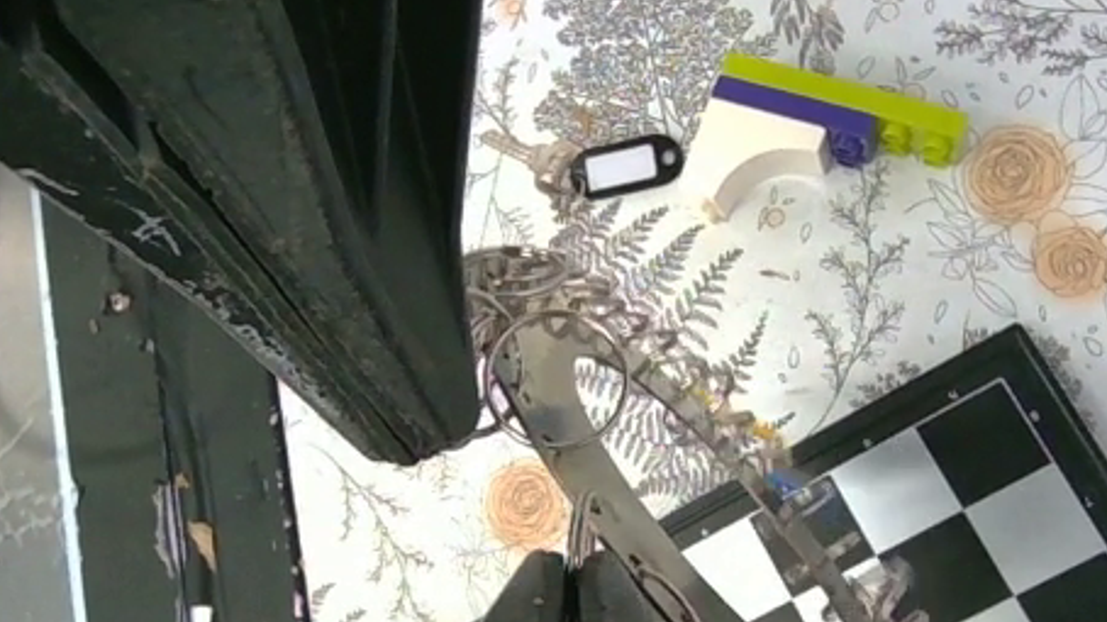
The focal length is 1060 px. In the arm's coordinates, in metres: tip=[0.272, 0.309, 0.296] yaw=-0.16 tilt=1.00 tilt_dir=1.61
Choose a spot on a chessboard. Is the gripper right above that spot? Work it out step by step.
Chessboard: pixel (966, 484)
Spot straight below the gripper: (794, 548)
Offset right in the picture ~ 0.066 m
Offset up in the picture ~ 0.024 m
Picture right, in the arm's axes = (cos(yaw), sin(yaw)) = (cos(-0.16), sin(-0.16)) = (0.987, -0.159)
Picture up, in the arm's axes = (-sin(yaw), cos(yaw)) = (0.159, 0.987)
Move = offset right * picture right + offset up * picture up = 0.066 * (0.987, -0.159) + 0.024 * (0.159, 0.987) = (0.069, 0.013) m
Goal = tip + move = (0.272, 0.309) + (0.069, 0.013) = (0.341, 0.322) m
Length of the move = sqrt(0.069**2 + 0.013**2) = 0.070 m
Lined up (within 0.02 m)? 0.070 >= 0.02, so no
